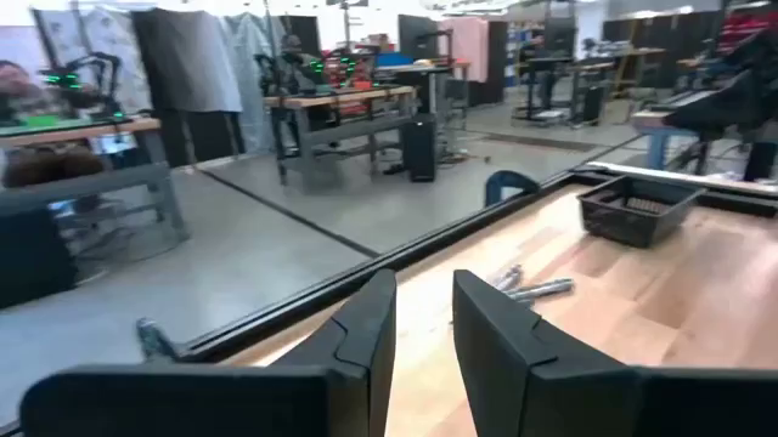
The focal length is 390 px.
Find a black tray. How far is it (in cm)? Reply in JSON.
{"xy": [641, 219], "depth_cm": 49.0}
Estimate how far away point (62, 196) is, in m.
2.407
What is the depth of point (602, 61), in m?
4.819
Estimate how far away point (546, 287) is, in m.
0.434
